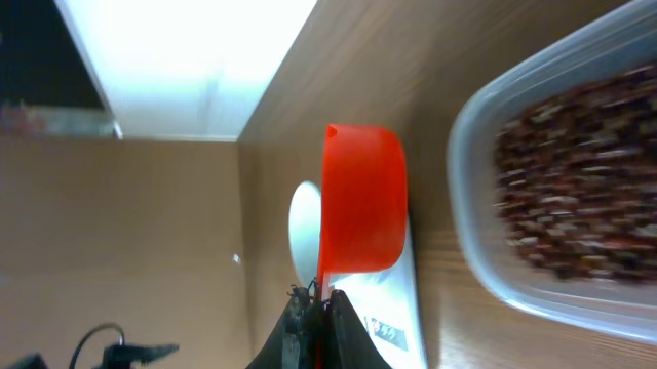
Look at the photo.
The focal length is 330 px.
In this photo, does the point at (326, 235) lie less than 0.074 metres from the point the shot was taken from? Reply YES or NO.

NO

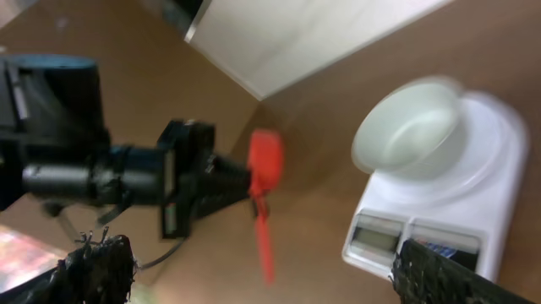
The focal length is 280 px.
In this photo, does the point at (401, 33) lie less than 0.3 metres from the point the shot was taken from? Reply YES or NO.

NO

